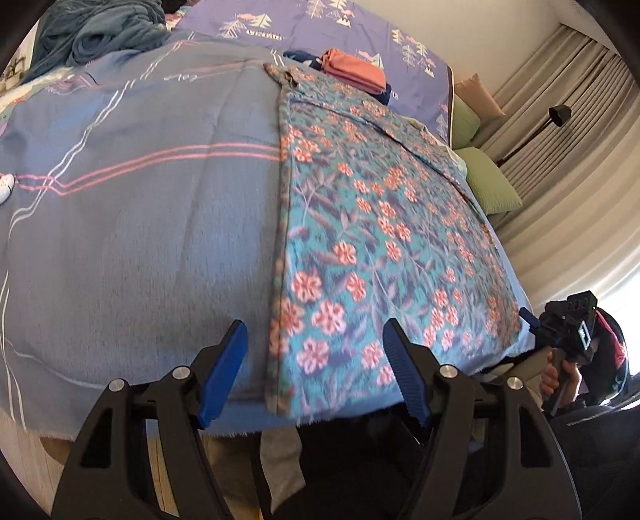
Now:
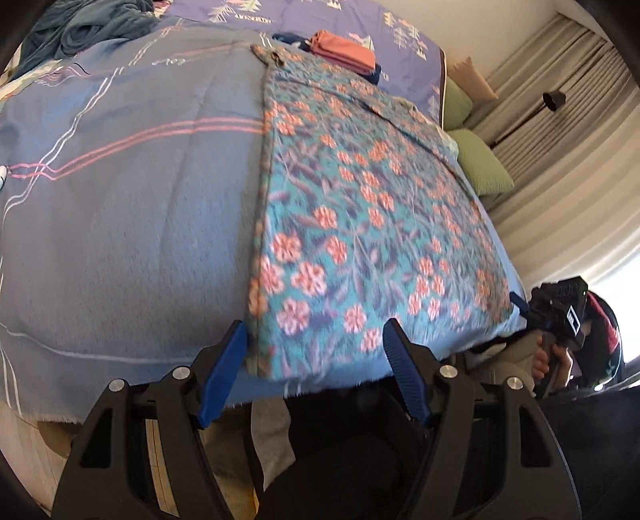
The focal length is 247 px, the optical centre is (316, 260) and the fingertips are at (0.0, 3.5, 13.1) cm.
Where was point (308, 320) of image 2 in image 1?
[327, 359]
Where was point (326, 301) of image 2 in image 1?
[345, 340]
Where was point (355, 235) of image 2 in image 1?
[373, 270]
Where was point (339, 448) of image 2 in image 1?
[349, 473]
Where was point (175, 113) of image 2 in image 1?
[188, 134]
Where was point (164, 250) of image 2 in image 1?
[181, 287]
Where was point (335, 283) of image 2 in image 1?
[355, 321]
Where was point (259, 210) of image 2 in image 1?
[279, 246]
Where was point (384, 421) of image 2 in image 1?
[394, 447]
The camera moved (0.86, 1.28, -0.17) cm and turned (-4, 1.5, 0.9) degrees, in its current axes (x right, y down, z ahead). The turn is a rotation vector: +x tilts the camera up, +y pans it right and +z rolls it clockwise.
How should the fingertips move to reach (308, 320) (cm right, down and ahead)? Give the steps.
In image 1: (327, 359)
Lens distortion: too large to triangulate
Depth by eye ≈ 14.1 cm
Right of the camera = (x − centre x) × depth / focal length = (308 − 316) × 14.1 / 247 = -0.5 cm
Down from the camera = (y − centre y) × depth / focal length = (320 − 260) × 14.1 / 247 = 3.4 cm
From the fingertips = (right, down, depth) − fingertips = (-0.5, 3.4, 14.1) − (0.0, 3.5, 13.1) = (-0.5, -0.1, 1.0) cm
Is that point where the fingertips would close? maybe
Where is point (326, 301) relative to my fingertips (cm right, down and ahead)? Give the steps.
In image 1: (345, 340)
Lens distortion: too large to triangulate
Depth by eye ≈ 14.8 cm
Right of the camera = (x − centre x) × depth / focal length = (326 − 316) × 14.8 / 247 = 0.6 cm
Down from the camera = (y − centre y) × depth / focal length = (301 − 260) × 14.8 / 247 = 2.5 cm
From the fingertips = (right, down, depth) − fingertips = (0.6, 2.5, 14.8) − (0.0, 3.5, 13.1) = (0.6, -1.0, 1.7) cm
Is that point where the fingertips would close? no
